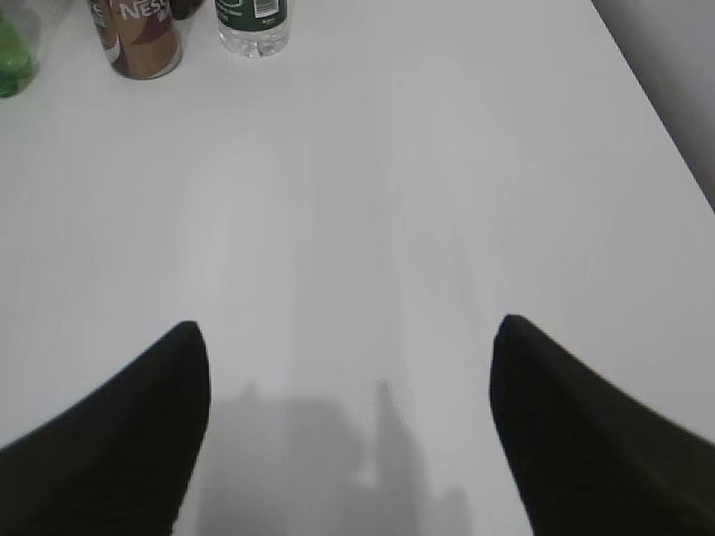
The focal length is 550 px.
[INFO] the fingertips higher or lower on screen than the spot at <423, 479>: Higher
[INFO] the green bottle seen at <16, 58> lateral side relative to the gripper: Left
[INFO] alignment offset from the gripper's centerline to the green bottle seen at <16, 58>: Left: 239 millimeters / up: 33 millimeters
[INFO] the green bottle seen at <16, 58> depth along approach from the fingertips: 327 millimeters
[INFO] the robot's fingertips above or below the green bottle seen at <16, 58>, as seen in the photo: Below
